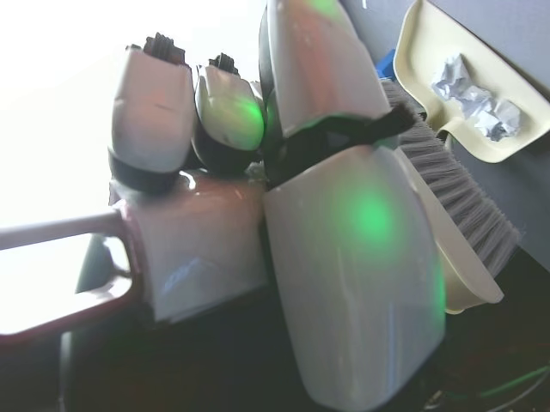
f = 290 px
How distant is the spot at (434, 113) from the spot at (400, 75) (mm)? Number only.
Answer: 72
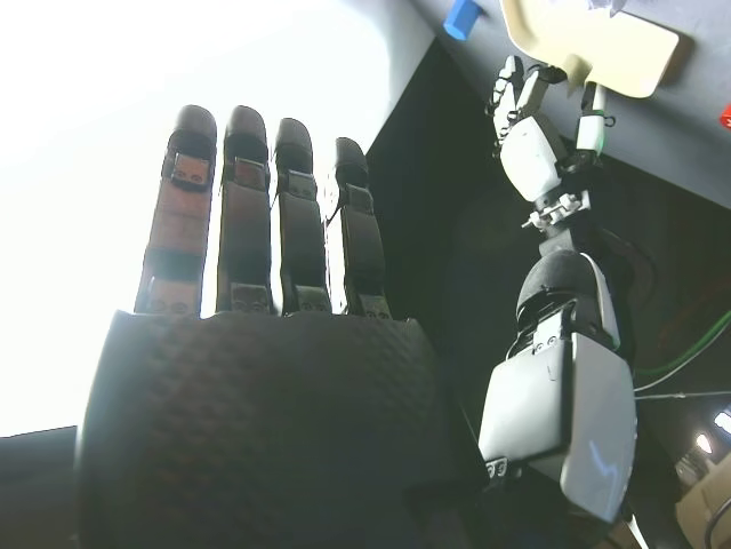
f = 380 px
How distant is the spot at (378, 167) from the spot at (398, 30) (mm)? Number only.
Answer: 209
